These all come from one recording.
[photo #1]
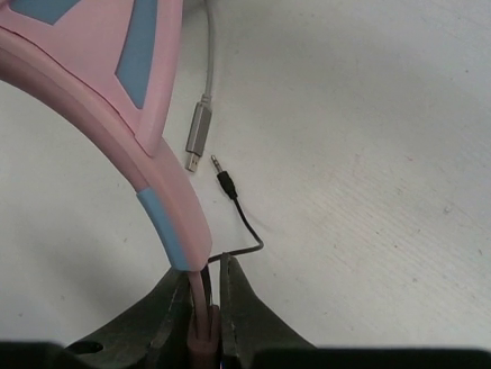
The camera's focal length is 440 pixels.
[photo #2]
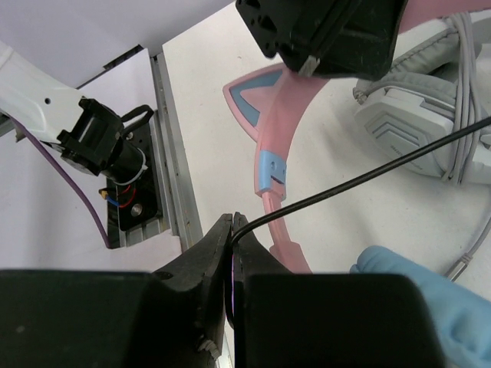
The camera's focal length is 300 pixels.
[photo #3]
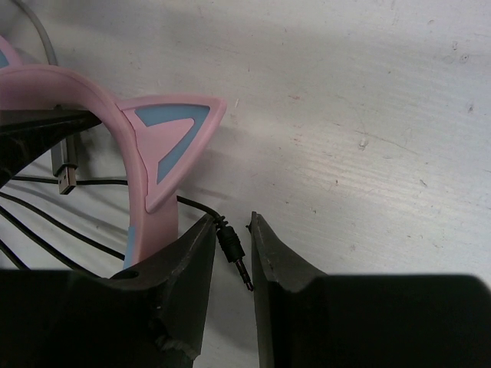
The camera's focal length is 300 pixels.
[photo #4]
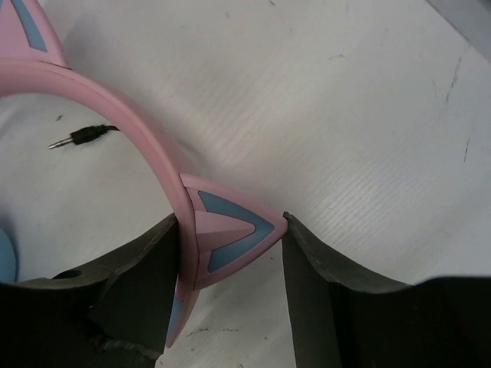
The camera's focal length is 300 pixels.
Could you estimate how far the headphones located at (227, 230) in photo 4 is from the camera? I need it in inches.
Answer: 5.2
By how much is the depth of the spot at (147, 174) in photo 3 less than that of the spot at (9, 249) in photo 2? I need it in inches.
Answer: 16.5
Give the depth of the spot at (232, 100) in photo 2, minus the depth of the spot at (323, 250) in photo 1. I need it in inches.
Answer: -4.1
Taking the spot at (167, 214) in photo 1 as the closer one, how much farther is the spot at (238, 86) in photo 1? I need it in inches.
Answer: 8.5
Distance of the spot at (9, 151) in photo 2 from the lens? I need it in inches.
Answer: 26.9
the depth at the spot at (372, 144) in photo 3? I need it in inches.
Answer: 5.5
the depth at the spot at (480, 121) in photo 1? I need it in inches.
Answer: 11.4
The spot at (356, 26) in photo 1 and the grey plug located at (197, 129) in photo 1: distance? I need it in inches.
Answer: 5.2
